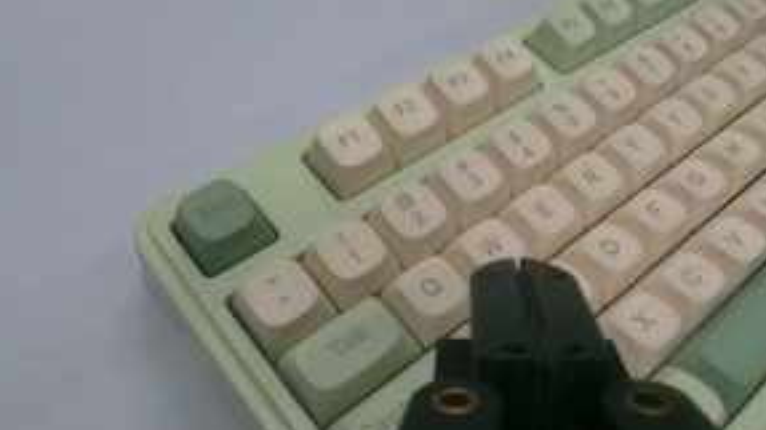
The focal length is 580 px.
Checking: how far is the green space bar from my camera right now? Reply in plain English.
In camera coordinates, the green space bar has a depth of 13 centimeters.
Teleop here, how wide is the green Esc key so I can set the jaws? Reply in plain English.
The width across the green Esc key works out to 2 centimeters.
how far is the green Esc key @ (222, 228) from the green space bar @ (729, 356) in real life
Reply in plain English.
The Euclidean distance from the green space bar @ (729, 356) to the green Esc key @ (222, 228) measures 12 centimeters.
